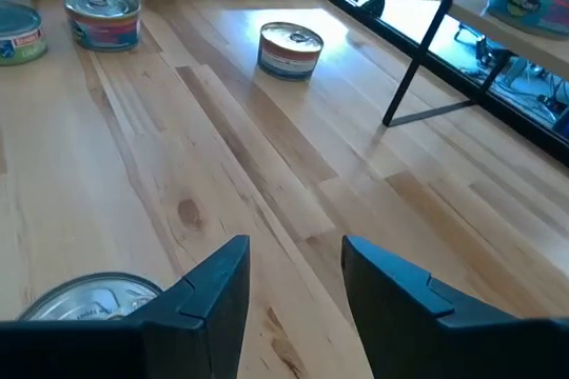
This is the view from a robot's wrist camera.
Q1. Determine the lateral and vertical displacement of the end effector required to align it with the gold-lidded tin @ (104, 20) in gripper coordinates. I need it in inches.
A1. left 7.9 and up 4.0

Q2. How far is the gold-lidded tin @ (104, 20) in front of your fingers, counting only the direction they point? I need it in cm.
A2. 33.7

